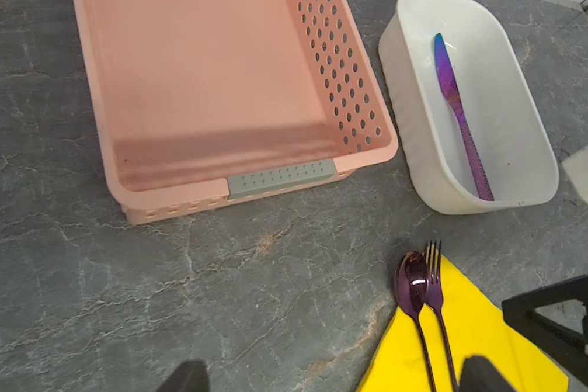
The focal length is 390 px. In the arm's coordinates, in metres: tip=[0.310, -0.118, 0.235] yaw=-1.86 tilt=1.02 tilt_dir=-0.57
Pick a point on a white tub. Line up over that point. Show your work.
White tub: pixel (411, 154)
Where the gripper would land: (193, 388)
Error right in the image ≈ 0.188 m
Error up in the image ≈ 0.201 m
Image right, in the arm's axes = (cos(yaw), sin(yaw)) = (cos(-1.86), sin(-1.86)) = (-0.285, -0.958)
Image up, in the arm's axes = (-sin(yaw), cos(yaw)) = (0.958, -0.285)
Move = error right × image right + error up × image up = 0.188 × (-0.285, -0.958) + 0.201 × (0.958, -0.285) = (0.139, -0.237) m
Target = tip + move = (0.310, -0.118) + (0.139, -0.237) = (0.449, -0.355) m
Length of the move = √(0.139² + (-0.237)²) = 0.275 m
Lined up to begin with (within 0.02 m)? 0.275 ≥ 0.02, so no
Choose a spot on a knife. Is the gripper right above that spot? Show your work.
Knife: pixel (457, 105)
Where the gripper would land: (193, 388)
Error right in the image ≈ 0.267 m
Error up in the image ≈ 0.282 m
Image right, in the arm's axes = (cos(yaw), sin(yaw)) = (cos(-1.86), sin(-1.86)) = (-0.285, -0.958)
Image up, in the arm's axes = (-sin(yaw), cos(yaw)) = (0.958, -0.285)
Move = error right × image right + error up × image up = 0.267 × (-0.285, -0.958) + 0.282 × (0.958, -0.285) = (0.194, -0.336) m
Target = tip + move = (0.310, -0.118) + (0.194, -0.336) = (0.504, -0.454) m
Length of the move = √(0.194² + (-0.336)²) = 0.388 m
Lined up (within 0.02 m)? 0.388 ≥ 0.02, so no
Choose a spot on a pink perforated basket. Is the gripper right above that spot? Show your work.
Pink perforated basket: pixel (317, 15)
Where the gripper would land: (193, 388)
Error right in the image ≈ 0.066 m
Error up in the image ≈ 0.304 m
Image right, in the arm's axes = (cos(yaw), sin(yaw)) = (cos(-1.86), sin(-1.86)) = (-0.285, -0.958)
Image up, in the arm's axes = (-sin(yaw), cos(yaw)) = (0.958, -0.285)
Move = error right × image right + error up × image up = 0.066 × (-0.285, -0.958) + 0.304 × (0.958, -0.285) = (0.272, -0.150) m
Target = tip + move = (0.310, -0.118) + (0.272, -0.150) = (0.582, -0.268) m
Length of the move = √(0.272² + (-0.150)²) = 0.311 m
Lined up (within 0.02 m)? 0.311 ≥ 0.02, so no
